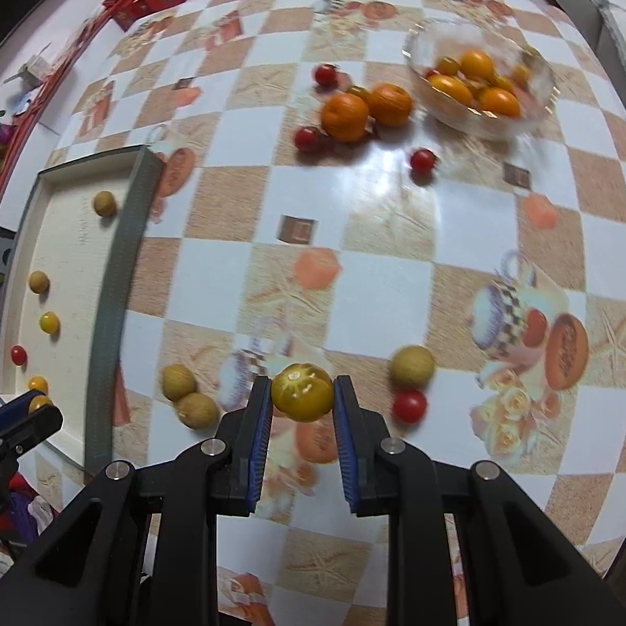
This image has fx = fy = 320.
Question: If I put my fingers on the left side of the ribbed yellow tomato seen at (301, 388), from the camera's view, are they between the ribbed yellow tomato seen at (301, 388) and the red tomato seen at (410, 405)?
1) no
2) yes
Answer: 1) no

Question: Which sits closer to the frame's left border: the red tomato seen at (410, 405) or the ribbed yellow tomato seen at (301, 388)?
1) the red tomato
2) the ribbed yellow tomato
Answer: 2) the ribbed yellow tomato

